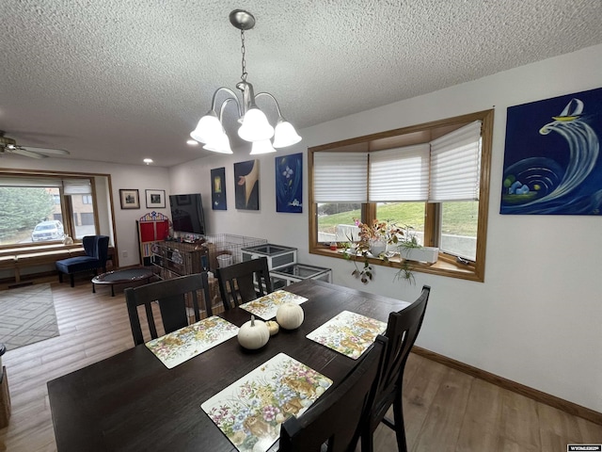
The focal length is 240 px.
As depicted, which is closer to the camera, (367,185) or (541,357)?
(541,357)

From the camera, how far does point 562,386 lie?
1.65 meters

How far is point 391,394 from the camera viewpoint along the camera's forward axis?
4.13 ft

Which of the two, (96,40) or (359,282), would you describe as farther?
(359,282)

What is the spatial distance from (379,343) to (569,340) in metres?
1.85

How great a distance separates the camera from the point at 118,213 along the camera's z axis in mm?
4996

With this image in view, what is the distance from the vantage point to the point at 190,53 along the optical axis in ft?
4.74

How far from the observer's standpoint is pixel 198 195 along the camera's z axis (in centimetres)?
431

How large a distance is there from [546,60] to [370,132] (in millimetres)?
1245

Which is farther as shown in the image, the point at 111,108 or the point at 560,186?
the point at 111,108

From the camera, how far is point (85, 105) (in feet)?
7.11

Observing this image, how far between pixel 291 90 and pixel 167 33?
0.94 metres

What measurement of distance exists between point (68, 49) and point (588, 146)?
125 inches

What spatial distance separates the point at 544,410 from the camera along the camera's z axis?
5.42 ft

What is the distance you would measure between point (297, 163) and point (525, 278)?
2368mm

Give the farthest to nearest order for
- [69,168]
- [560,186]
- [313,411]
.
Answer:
[69,168]
[560,186]
[313,411]

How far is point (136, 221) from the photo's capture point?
5.20m

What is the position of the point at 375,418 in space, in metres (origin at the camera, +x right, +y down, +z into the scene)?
(0.35, 0.91, 1.13)

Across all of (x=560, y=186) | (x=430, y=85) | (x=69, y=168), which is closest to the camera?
(x=560, y=186)

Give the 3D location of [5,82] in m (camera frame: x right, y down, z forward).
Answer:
(-2.12, -1.03, 1.72)

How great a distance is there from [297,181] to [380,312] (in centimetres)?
193

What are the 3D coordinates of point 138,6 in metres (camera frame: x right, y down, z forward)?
(-0.74, -1.00, 1.10)

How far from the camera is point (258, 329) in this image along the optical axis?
3.62 feet
